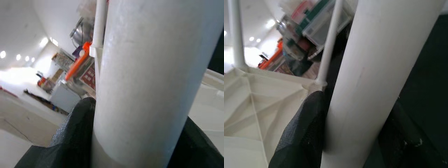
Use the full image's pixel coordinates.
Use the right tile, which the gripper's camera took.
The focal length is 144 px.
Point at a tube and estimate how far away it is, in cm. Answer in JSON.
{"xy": [374, 80], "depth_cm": 5.9}
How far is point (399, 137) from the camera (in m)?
0.06
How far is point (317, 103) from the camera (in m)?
0.07
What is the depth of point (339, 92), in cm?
6.7
